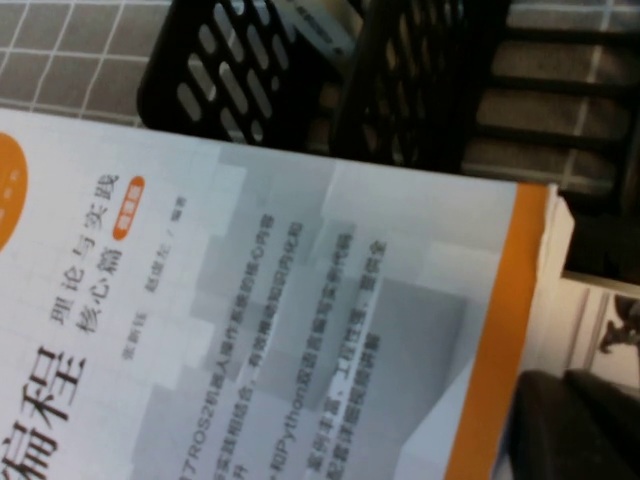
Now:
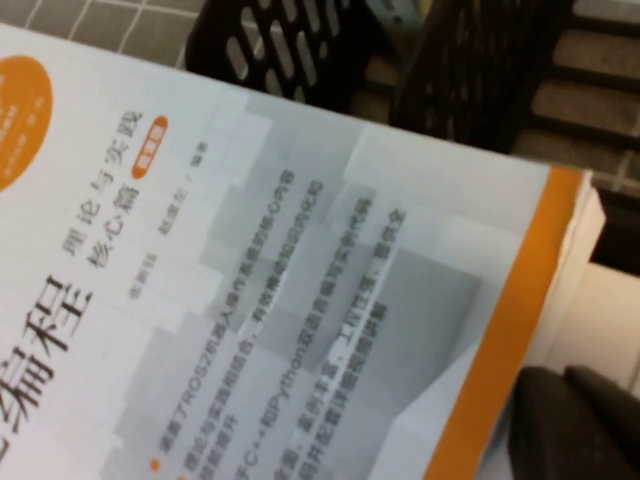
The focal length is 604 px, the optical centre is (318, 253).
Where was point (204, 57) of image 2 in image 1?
[157, 107]
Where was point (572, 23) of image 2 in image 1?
[507, 35]
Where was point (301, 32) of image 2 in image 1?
[251, 70]
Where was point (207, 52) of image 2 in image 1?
[158, 100]
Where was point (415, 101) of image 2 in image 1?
[354, 127]
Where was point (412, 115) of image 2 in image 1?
[353, 141]
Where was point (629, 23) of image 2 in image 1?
[560, 29]
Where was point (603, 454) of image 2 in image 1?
on the gripper
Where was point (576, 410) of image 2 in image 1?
on the gripper
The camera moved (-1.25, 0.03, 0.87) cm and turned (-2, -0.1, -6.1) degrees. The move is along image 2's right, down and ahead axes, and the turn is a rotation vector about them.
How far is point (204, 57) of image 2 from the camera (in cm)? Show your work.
Match in image 1: (157, 107)
Lens distortion: small
Corrected for the turn = (157, 107) rotated by (2, 0.1, 6.1) degrees = (174, 68)
Disparity in x = 174 − 204 = -30 px
Pixels from centre = 174 − 318 = -144 px
Depth = (focal length × move right − pixels from centre × move ahead) / disparity = (604 × (-1.25) − (-144) × 0.87) / (-30) = (-755 − (-125.28)) / (-30) = -629.72 / (-30) = 21.0 cm
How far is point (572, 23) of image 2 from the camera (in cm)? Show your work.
Match in image 1: (507, 35)
Lens distortion: small
Corrected for the turn = (507, 35) rotated by (2, 0.1, 6.1) degrees = (534, 33)
Disparity in x = 534 − 572 = -38 px
Pixels from centre = 534 − 318 = 216 px
Depth = (focal length × move right − pixels from centre × move ahead) / disparity = (604 × (-1.25) − 216 × 0.87) / (-38) = (-755 − 187.92) / (-38) = -942.92 / (-38) = 24.8 cm
